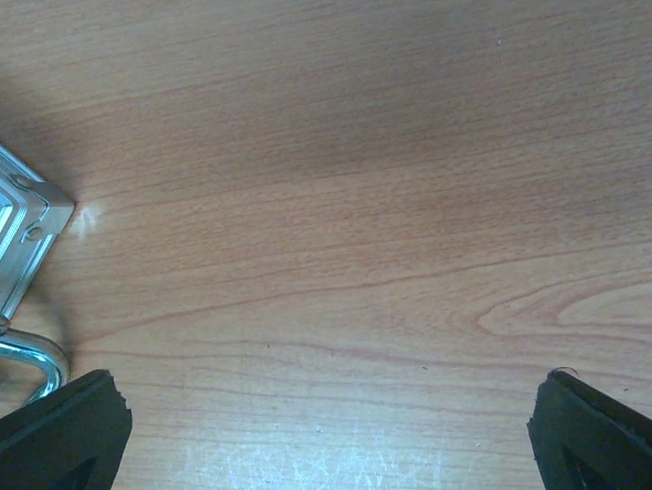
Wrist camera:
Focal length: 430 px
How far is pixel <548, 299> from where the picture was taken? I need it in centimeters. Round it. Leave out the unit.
15
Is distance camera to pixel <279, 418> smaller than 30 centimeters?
yes
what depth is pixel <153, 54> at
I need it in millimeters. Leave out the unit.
168
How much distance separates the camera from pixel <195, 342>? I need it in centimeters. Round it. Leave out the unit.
17
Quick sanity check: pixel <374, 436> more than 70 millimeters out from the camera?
yes
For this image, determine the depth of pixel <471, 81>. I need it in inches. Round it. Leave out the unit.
6
